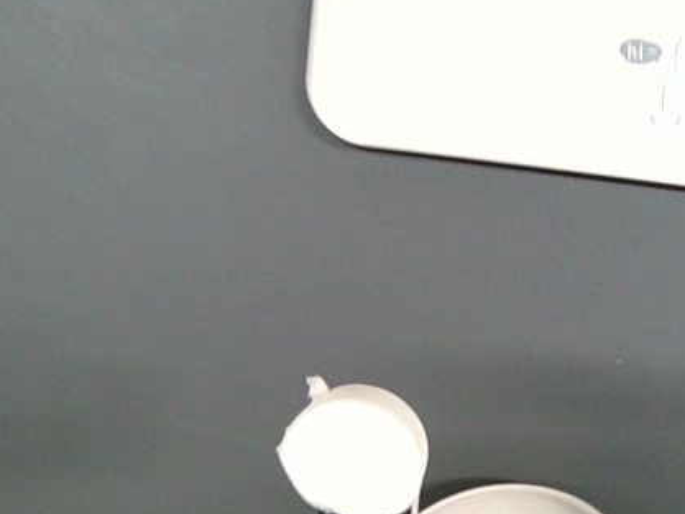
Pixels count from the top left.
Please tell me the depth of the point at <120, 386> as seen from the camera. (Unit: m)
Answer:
~0.420 meters
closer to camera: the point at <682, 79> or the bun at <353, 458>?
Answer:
the bun at <353, 458>
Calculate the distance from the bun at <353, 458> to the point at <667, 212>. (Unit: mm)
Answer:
~349 millimeters
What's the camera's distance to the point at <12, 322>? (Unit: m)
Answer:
~0.416 meters
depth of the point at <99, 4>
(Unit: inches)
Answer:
~15.5 inches
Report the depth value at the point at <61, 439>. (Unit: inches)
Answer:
~16.7 inches
